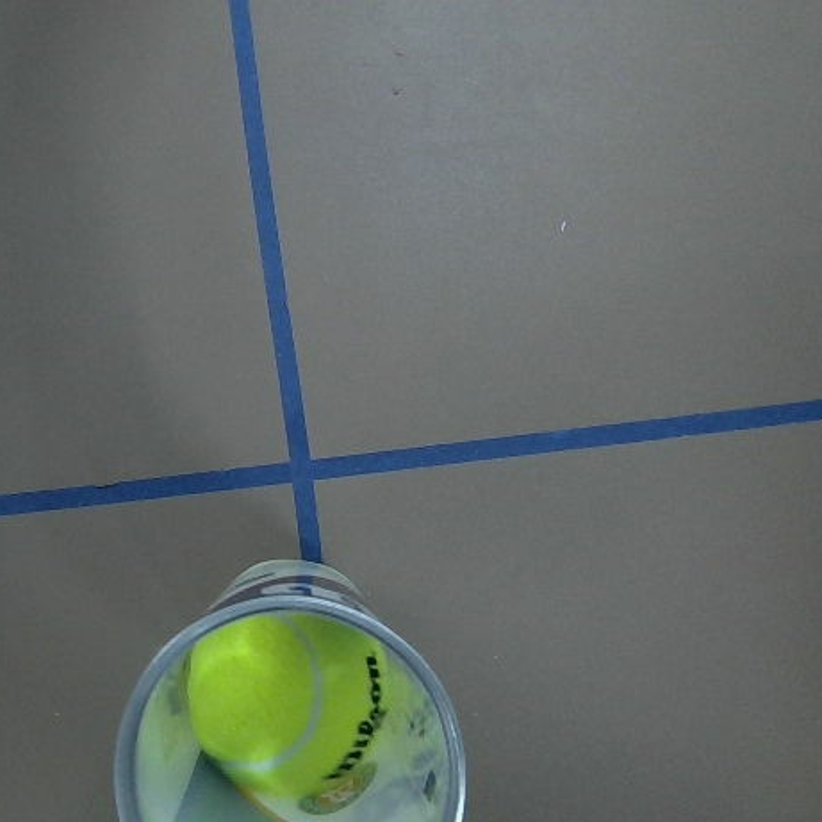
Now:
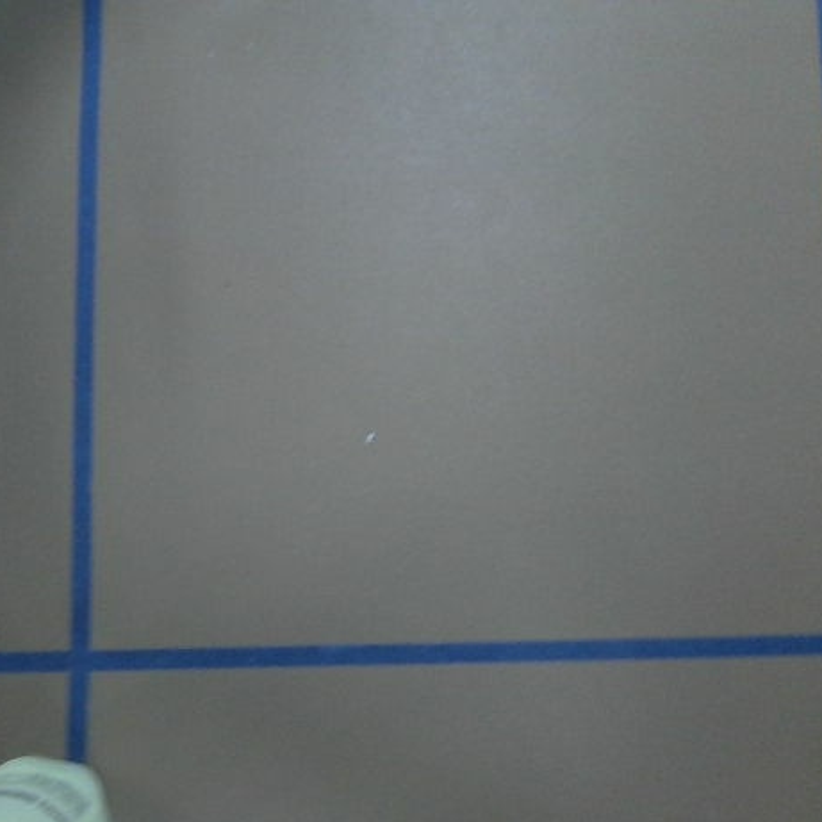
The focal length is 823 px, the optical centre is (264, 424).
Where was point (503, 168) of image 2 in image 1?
out of view
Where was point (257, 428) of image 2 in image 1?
[448, 228]
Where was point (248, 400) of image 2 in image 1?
[435, 201]
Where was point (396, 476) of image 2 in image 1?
[592, 261]
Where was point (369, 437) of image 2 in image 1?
[560, 226]
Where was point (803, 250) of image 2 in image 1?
out of view
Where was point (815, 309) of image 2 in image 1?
out of view
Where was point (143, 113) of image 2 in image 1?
out of view
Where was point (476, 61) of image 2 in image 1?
out of view
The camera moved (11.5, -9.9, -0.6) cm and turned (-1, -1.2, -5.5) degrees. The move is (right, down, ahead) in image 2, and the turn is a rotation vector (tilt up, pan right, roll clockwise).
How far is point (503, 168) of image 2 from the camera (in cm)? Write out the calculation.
Match in image 1: out of view, so can't triangulate
Depth by eye: about 43.4 cm
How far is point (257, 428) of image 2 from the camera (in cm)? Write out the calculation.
Match in image 1: (448, 228)
Lens distortion: small
With the camera's turn undone = (448, 228) rotated by (1, 1.2, 5.5) degrees = (486, 231)
Disparity in x = 486 - 257 = 229 px
Pixels from centre = 486 - 264 = 222 px
Depth = (focal length * move right - pixels from centre * move ahead) / disparity = (823 * 11.5 - 222 * (-0.6)) / 229 = (9464.5 - (-133.2)) / 229 = 9597.7 / 229 = 41.9 cm
